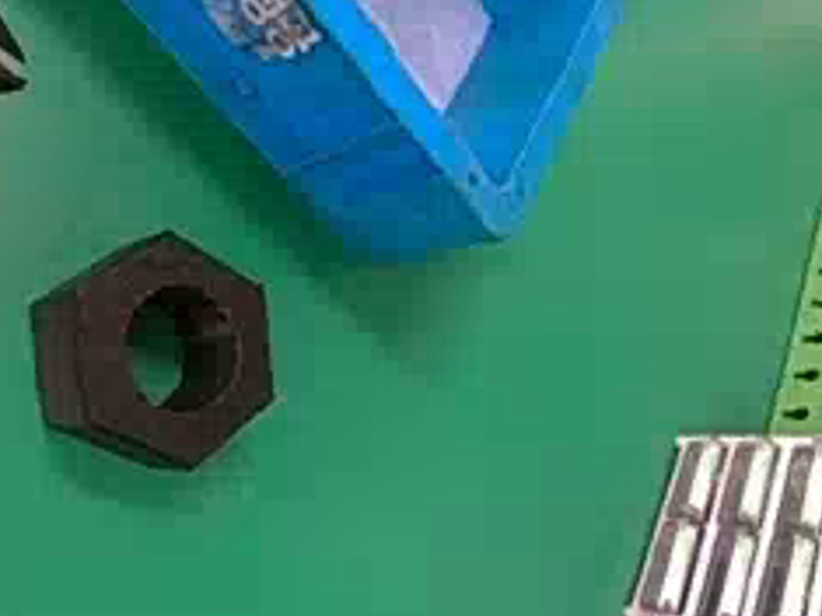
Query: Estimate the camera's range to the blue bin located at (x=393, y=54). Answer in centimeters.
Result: Its depth is about 31.5 cm.
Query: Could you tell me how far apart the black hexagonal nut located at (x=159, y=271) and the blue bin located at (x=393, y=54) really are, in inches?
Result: Close to 5.2 in.
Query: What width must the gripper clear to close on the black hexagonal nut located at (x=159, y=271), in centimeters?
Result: Just about 9.3 cm.
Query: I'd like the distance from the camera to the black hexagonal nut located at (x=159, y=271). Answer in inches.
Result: Roughly 11.8 in from the viewpoint.
